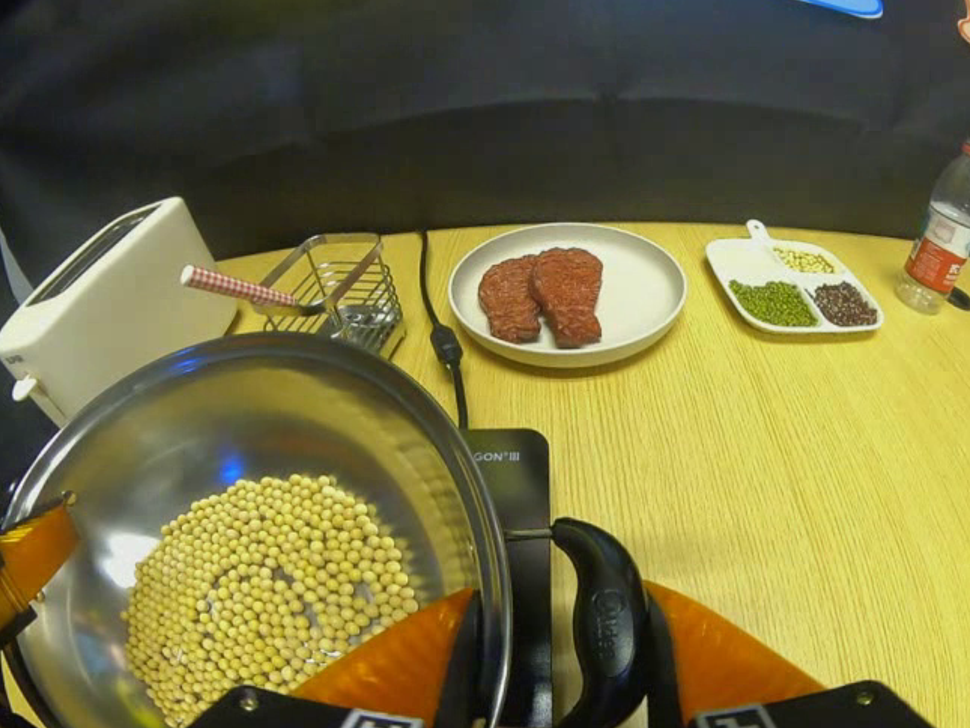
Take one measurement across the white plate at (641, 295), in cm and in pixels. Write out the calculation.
True span ≈ 20.2 cm
Edge pixels: (450, 295), (686, 295)
Apparent span = 686 − 450 = 236 px
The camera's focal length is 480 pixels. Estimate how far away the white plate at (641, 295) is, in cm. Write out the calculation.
Distance = focal length × true span / apparent span = 480 × 20.2 / 236 = 41.1 cm
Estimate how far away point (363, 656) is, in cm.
9.5
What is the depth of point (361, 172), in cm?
45.5
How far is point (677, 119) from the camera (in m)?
0.411
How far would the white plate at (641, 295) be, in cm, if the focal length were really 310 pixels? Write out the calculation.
Distance = focal length × true span / apparent span = 310 × 20.2 / 236 = 26.5 cm
